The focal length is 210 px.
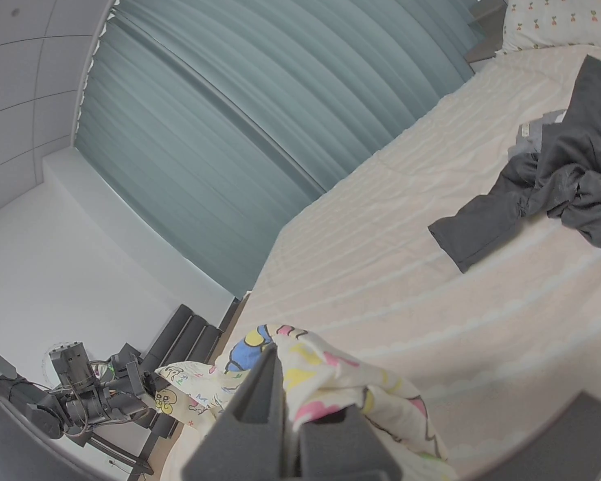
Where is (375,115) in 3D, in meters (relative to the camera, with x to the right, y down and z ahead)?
(0.468, -0.757, 1.135)

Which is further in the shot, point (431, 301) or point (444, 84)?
point (444, 84)

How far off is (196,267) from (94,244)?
1230 mm

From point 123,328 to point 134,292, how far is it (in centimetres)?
40.3

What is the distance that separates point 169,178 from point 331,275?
178.4 centimetres

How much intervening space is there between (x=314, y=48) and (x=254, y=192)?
1.089 metres

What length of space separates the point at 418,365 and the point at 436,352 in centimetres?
3.0

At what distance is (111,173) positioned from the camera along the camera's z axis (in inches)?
68.19

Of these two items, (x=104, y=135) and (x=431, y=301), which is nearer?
(x=431, y=301)

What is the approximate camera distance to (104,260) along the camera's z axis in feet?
5.671

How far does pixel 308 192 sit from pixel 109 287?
2.227 metres

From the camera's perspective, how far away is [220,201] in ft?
5.620

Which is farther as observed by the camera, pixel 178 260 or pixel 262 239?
pixel 178 260

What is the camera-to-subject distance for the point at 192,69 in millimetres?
1099

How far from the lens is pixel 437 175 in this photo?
1.619 feet

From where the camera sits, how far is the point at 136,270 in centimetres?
180.8

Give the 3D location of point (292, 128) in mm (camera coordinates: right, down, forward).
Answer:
(-41, -732, 1271)

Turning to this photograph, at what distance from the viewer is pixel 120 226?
177.5 cm

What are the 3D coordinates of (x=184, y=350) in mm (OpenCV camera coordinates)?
(-1101, 1074, 1721)

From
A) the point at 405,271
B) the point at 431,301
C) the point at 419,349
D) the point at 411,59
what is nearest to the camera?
the point at 419,349

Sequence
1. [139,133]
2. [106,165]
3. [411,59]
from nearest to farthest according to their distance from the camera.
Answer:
[411,59]
[139,133]
[106,165]

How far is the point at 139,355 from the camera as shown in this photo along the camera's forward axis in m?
1.414

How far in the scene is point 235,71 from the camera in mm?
1095
